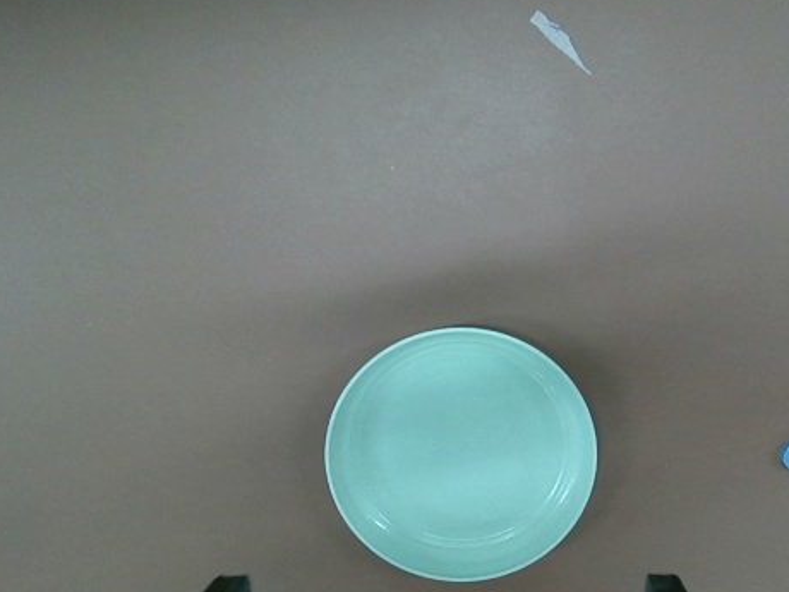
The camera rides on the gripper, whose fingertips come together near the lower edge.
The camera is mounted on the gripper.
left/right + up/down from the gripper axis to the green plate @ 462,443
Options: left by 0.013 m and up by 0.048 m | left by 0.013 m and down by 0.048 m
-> left by 0.013 m and down by 0.048 m
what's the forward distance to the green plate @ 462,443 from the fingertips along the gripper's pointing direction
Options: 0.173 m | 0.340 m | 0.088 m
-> 0.340 m
